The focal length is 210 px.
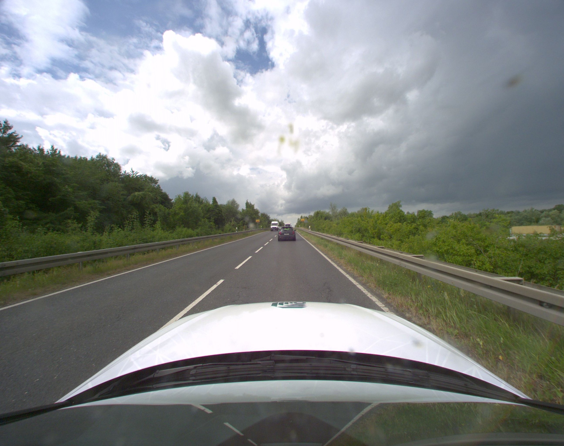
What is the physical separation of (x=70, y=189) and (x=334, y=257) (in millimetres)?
28035

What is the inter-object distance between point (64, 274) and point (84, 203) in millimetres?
19631

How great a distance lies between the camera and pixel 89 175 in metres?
24.5

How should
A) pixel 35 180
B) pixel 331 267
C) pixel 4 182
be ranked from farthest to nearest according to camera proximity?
pixel 35 180 > pixel 4 182 > pixel 331 267

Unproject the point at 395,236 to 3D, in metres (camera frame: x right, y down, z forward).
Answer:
(5.71, 0.74, 11.03)

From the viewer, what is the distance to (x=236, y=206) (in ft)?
238

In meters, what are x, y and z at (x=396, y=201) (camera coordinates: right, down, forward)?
(25.77, -4.54, 49.37)

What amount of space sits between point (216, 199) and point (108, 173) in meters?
16.9

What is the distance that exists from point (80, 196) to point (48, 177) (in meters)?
3.28

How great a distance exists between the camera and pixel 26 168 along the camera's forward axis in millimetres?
17712

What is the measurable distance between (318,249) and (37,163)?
27.1m

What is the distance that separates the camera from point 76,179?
22.8 metres

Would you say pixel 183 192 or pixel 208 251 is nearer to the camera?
pixel 208 251

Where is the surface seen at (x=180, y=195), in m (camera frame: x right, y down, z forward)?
(-10.85, -2.66, 21.71)

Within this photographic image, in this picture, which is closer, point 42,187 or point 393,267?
point 393,267

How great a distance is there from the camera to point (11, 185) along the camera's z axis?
56.0ft

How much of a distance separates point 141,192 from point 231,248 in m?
27.6

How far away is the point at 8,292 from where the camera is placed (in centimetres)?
466

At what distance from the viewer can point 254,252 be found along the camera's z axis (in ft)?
38.8

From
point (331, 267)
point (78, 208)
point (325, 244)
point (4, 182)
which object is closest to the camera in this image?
point (331, 267)

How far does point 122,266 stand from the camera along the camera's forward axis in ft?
25.4

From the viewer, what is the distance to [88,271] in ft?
21.8

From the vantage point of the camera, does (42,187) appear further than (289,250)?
Yes
